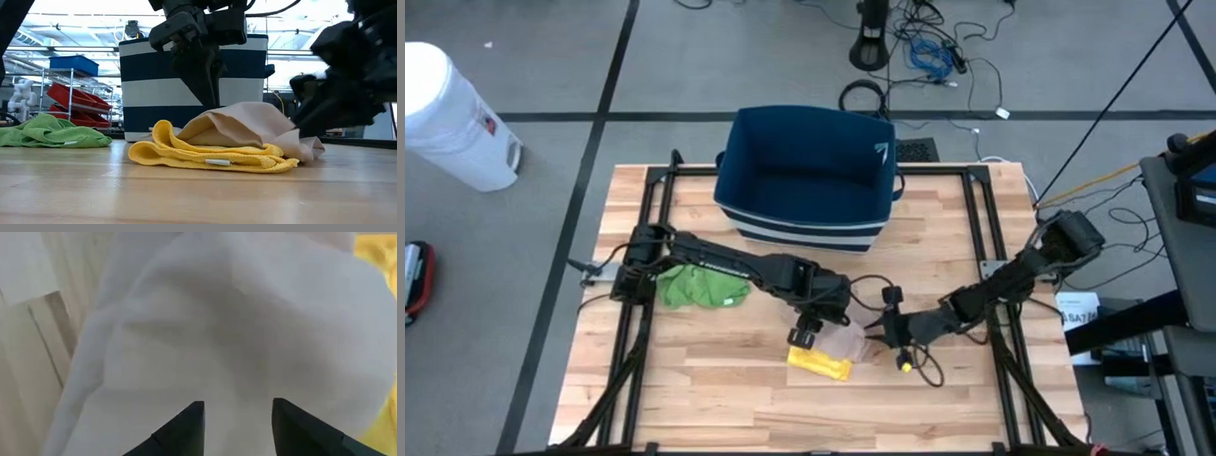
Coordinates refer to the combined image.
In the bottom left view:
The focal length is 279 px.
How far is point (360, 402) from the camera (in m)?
0.152
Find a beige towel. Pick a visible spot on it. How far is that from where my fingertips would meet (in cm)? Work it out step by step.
Where the fingertips would meet: pixel (241, 415), depth: about 11.0 cm
Beige towel: pixel (239, 392), depth: about 16.0 cm
Forward = object depth - fingertip depth = 16.0 - 11.0 = 5.0 cm
Right of the fingertips: about 0.4 cm
Down from the fingertips: about -0.4 cm
Distance = sqrt(forward^2 + right^2 + down^2) = sqrt(5.0^2 + 0.4^2 + (-0.4)^2) = 5.0 cm
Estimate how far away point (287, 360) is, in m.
0.153
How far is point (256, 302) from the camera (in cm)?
15.0
